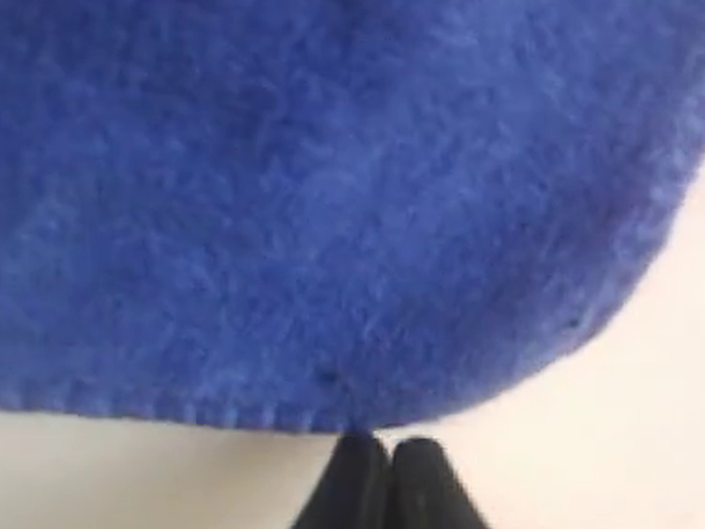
Input: Find the distance between pixel column 63, row 500 and the camera.
Output: 123 mm
Input: Taking depth into account, what's the distance between pixel column 123, row 491 and pixel column 115, row 505?
Output: 3 mm
Input: Could you work out the distance between pixel column 248, row 511 and pixel column 63, row 500?
Output: 26 mm
Input: I want to know how far pixel column 376, row 341 is from the camera.
Output: 120 mm
Input: Relative to pixel column 432, row 455, how far back does pixel column 226, row 502 sit?
Output: 23 mm
